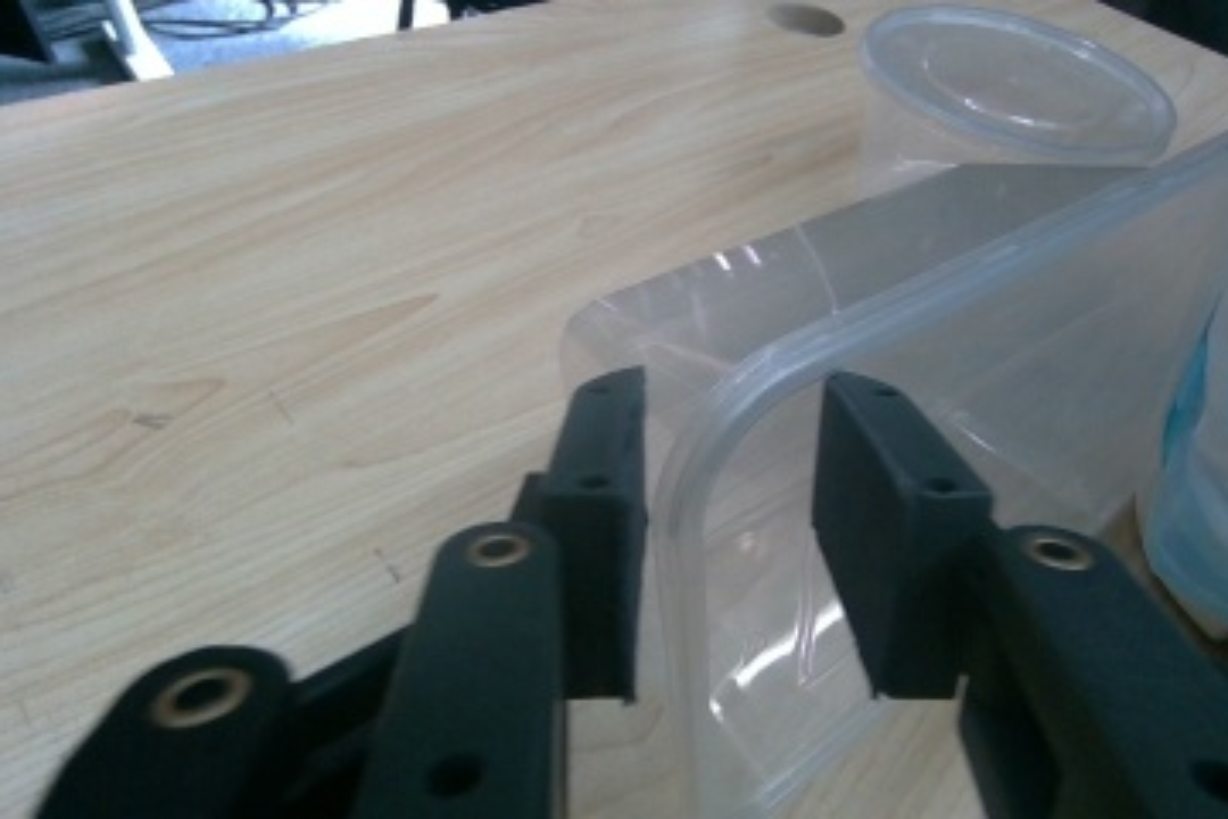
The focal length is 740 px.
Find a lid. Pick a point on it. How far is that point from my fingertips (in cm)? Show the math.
Where the fingertips would meet: pixel (730, 424), depth: about 11.2 cm
Lid: pixel (994, 73), depth: about 29.6 cm
Forward = object depth - fingertip depth = 29.6 - 11.2 = 18.4 cm
Right of the fingertips: about 12.3 cm
Down from the fingertips: about -13.8 cm
Total distance = sqrt(forward^2 + right^2 + down^2) = sqrt(18.4^2 + 12.3^2 + (-13.8)^2) = 26.1 cm
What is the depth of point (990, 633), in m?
0.071
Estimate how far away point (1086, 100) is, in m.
0.284
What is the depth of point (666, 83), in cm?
38.4
